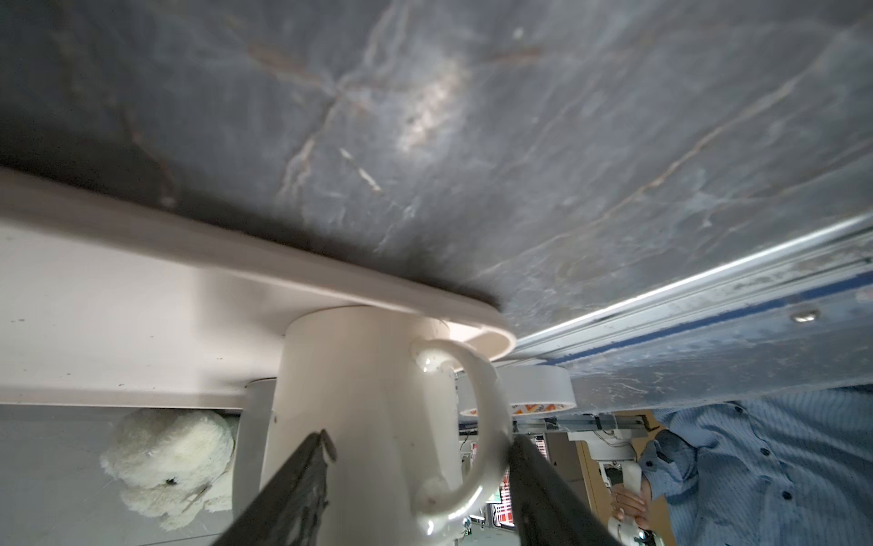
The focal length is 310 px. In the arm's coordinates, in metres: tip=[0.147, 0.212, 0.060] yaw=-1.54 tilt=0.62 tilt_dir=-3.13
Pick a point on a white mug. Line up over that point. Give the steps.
White mug: at (365, 381)
Where the gripper would land: (413, 448)
Offset right in the image ≈ -0.016 m
Offset up in the image ≈ 0.002 m
Image right, in the arm's axes = (cos(yaw), sin(yaw)) = (cos(-1.54), sin(-1.54)) = (0.031, -1.000)
Image up, in the arm's axes = (-sin(yaw), cos(yaw)) = (1.000, 0.031)
Move = offset right × image right + offset up × image up = -0.016 × (0.031, -1.000) + 0.002 × (1.000, 0.031) = (0.002, 0.016) m
Goal = tip + move = (0.147, 0.212) + (0.002, 0.016) = (0.149, 0.228) m
Distance to move = √(0.002² + 0.016²) = 0.016 m
Lined up already (within 0.02 m)? 0.016 < 0.02, so yes
